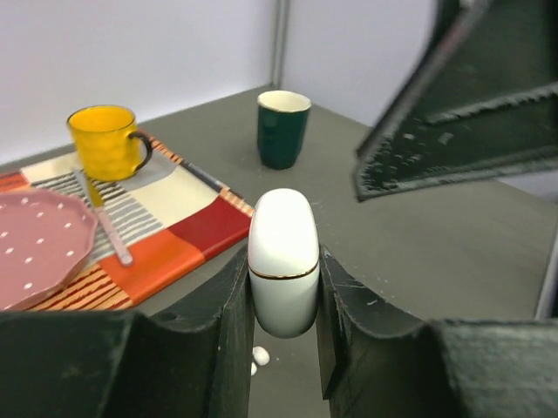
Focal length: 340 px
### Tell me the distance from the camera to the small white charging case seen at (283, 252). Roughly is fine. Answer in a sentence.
The camera is 11 cm from the small white charging case seen at (283, 252).

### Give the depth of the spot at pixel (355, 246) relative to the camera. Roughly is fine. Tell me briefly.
Approximately 46 cm.

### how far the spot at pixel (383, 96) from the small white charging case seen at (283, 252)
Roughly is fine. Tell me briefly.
Roughly 77 cm in a straight line.

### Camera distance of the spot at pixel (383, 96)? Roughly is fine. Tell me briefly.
Its depth is about 78 cm.

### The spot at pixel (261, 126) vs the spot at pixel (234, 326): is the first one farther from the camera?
yes

